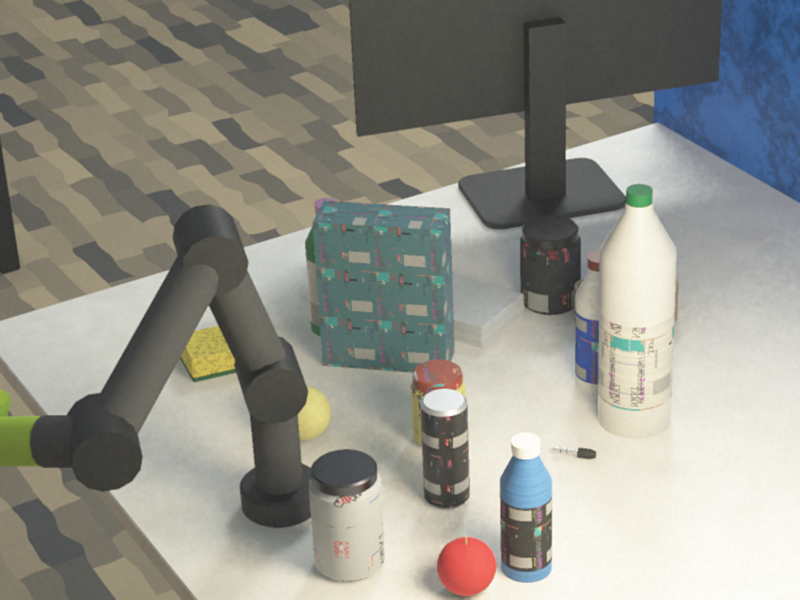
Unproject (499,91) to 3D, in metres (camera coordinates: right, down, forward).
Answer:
(0.142, -0.298, 2.817)

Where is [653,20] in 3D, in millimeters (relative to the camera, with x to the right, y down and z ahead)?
(364, -401, 2830)

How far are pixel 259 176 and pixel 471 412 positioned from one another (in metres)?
2.10

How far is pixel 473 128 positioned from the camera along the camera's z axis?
15.160 ft

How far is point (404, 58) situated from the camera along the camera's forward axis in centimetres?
275.2

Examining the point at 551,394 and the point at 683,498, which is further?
the point at 551,394

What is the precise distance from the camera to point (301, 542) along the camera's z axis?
2207 mm

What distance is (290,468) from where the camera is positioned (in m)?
2.22

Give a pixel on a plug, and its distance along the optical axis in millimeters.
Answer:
(579, 452), 2320 millimeters

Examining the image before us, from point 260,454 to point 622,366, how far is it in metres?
0.44

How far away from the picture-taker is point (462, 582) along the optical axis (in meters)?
2.08

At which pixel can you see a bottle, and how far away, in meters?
(526, 513), 2.081 meters

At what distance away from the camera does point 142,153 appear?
4575mm

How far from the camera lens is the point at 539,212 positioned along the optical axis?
2.85m

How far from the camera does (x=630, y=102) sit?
4712 mm

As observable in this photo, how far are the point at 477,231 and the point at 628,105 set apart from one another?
1.95 m

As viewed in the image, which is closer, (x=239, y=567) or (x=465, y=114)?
(x=239, y=567)

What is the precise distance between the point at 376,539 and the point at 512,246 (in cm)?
76.5

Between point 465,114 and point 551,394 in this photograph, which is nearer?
point 551,394
